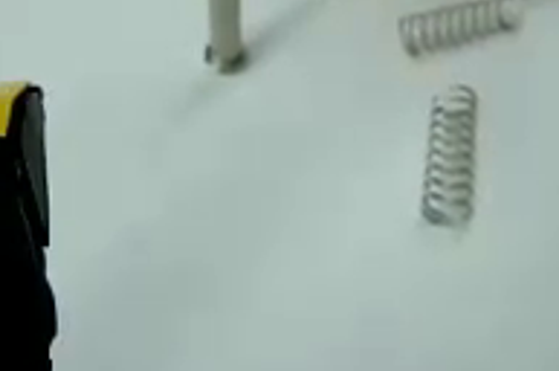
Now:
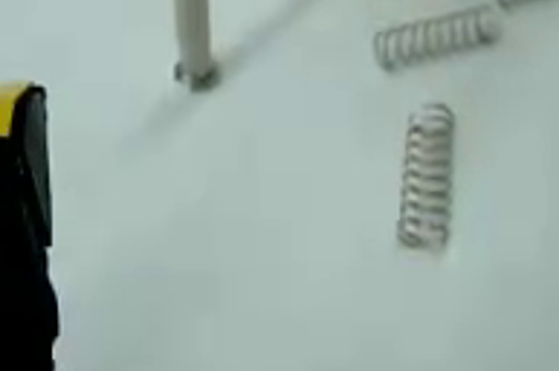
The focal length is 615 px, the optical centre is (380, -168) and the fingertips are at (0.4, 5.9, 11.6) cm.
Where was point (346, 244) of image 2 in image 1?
[366, 228]
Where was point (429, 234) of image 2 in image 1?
[452, 210]
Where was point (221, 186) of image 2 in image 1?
[247, 167]
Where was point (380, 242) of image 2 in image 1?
[402, 222]
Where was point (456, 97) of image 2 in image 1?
[478, 80]
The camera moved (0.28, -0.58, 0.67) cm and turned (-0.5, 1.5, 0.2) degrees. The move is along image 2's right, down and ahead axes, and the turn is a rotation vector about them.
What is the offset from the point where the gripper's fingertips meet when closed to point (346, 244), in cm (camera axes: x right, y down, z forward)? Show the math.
Same point in image 1: (366, 228)
Lens distortion: too large to triangulate
Depth ≈ 15.6 cm
Right of the camera ≈ -1.0 cm
Down from the camera ≈ 12.6 cm
Offset = (right, down, depth) - fingertips = (-1.0, 12.6, 15.6) - (0.4, 5.9, 11.6) = (-1.4, 6.7, 4.0) cm
Between the fingers? no
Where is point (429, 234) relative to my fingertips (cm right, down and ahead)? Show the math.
Same point in image 1: (452, 210)
Lens distortion: too large to triangulate
Depth ≈ 16.3 cm
Right of the camera ≈ 1.6 cm
Down from the camera ≈ 12.7 cm
Offset = (right, down, depth) - fingertips = (1.6, 12.7, 16.3) - (0.4, 5.9, 11.6) = (1.2, 6.8, 4.7) cm
Between the fingers? no
